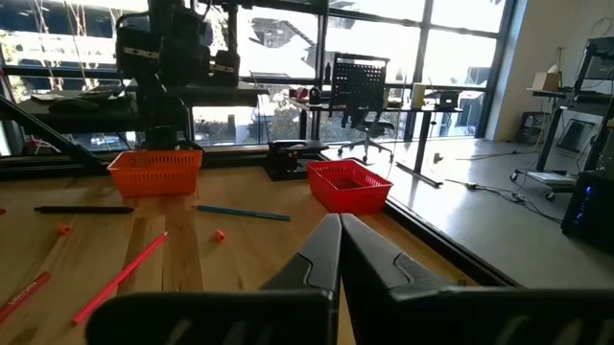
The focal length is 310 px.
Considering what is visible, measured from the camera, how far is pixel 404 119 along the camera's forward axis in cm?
405.5

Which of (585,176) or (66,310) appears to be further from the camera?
(585,176)

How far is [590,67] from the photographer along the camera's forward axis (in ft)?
8.56

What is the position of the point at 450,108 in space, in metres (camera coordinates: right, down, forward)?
(1.275, -0.594, 2.870)

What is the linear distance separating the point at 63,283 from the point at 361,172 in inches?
19.23

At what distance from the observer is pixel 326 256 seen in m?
0.07

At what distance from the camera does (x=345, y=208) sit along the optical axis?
1.695ft

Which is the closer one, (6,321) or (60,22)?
(6,321)

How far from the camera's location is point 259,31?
11.206 ft

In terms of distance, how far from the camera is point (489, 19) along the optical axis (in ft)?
14.65

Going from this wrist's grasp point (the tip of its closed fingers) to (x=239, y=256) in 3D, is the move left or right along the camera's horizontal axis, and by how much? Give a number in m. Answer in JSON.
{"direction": "left", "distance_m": 0.105}

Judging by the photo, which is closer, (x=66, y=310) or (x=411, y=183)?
(x=66, y=310)

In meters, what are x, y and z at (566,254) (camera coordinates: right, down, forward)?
(1.626, 0.522, 1.975)

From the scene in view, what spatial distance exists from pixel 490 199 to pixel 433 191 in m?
0.49

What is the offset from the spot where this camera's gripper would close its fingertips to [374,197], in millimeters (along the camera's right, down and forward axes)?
(95, 24, 419)

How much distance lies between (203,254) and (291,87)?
3415mm

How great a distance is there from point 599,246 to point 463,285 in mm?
2461

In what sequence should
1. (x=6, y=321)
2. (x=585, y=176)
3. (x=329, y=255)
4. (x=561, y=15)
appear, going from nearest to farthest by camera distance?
(x=329, y=255) < (x=6, y=321) < (x=585, y=176) < (x=561, y=15)

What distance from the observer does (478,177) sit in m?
3.37

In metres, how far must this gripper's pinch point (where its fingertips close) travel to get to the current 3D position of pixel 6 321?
0.36

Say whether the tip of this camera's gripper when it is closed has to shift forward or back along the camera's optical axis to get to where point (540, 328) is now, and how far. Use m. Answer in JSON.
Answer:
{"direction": "back", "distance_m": 0.073}

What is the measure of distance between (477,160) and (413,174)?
4.052 ft

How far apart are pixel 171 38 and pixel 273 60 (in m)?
3.25

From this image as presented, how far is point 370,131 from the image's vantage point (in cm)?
376.7

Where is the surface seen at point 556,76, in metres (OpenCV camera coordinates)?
(2.317, -0.919, 2.924)

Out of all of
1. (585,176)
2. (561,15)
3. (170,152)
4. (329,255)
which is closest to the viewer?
(329,255)

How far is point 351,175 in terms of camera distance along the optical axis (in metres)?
0.65
